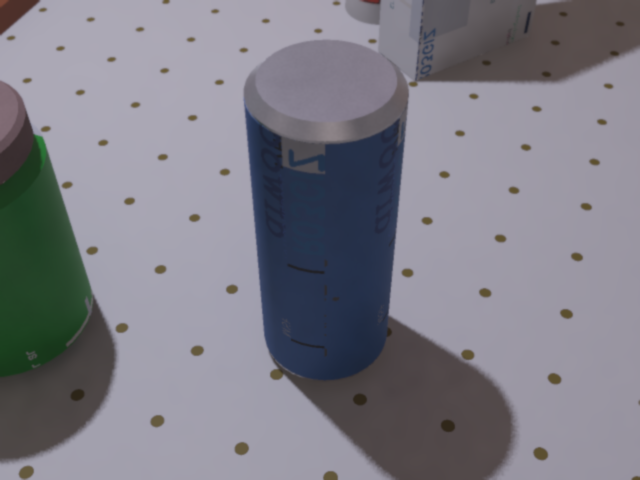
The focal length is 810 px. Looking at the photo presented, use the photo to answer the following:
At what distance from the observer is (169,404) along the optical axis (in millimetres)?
329

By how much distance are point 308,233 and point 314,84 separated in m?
0.049

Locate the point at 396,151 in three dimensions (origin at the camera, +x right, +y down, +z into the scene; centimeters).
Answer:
(2.5, -2.8, 26.0)

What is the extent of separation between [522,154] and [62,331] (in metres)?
0.254

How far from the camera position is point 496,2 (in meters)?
0.480

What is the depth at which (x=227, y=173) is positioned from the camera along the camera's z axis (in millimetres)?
427

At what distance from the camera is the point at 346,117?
0.242 meters

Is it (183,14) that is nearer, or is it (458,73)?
(458,73)

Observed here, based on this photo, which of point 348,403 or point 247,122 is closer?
point 247,122

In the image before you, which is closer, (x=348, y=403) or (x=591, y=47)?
(x=348, y=403)

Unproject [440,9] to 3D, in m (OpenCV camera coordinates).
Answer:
(0.068, -0.131, 0.457)

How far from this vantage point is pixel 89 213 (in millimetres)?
406

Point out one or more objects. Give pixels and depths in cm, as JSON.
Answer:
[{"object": "can", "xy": [325, 201], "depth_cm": 25.8}]

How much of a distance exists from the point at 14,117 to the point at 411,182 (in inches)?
8.23

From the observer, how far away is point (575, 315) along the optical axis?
360 mm

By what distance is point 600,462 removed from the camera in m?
0.310

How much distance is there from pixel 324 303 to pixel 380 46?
0.834 ft

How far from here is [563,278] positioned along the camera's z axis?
375mm
